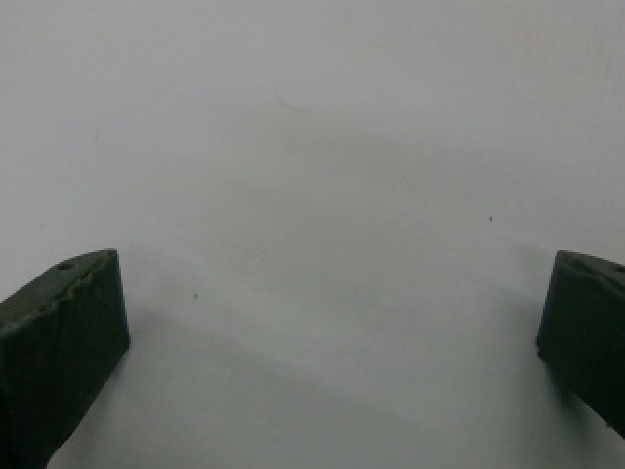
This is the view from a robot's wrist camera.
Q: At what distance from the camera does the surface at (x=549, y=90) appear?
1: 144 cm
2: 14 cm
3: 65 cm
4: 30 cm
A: 2
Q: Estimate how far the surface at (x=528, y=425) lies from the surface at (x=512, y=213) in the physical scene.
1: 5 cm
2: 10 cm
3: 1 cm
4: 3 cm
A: 1
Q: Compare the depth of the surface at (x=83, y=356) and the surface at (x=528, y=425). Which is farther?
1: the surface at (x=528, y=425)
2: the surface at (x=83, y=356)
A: 1
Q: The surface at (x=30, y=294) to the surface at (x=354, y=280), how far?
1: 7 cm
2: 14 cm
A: 1
